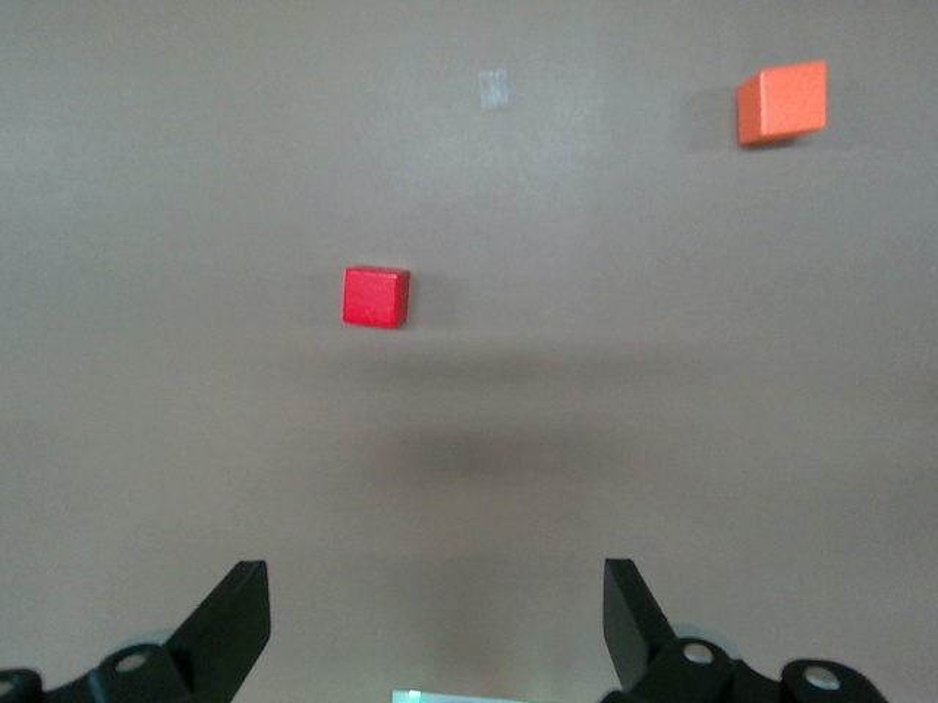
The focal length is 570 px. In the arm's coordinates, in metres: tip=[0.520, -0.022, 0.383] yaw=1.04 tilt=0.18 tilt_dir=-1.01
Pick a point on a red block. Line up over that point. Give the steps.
Red block: at (375, 292)
Going straight down, the gripper lands at: (496, 321)
Gap right in the image: about -0.102 m
Gap up in the image: about 0.037 m
Image right, in the arm's axes = (cos(yaw), sin(yaw)) = (cos(1.04), sin(1.04)) = (0.506, 0.862)
Image up, in the arm's axes = (-sin(yaw), cos(yaw)) = (-0.862, 0.506)
Move = gap right * image right + gap up * image up = -0.102 * (0.506, 0.862) + 0.037 * (-0.862, 0.506) = (-0.084, -0.069) m
Goal = tip + move = (0.520, -0.022) + (-0.084, -0.069) = (0.436, -0.091) m
Distance to move = sqrt((-0.084)^2 + (-0.069)^2) = 0.109 m
Lined up already (within 0.02 m)? 0.109 >= 0.02, so no
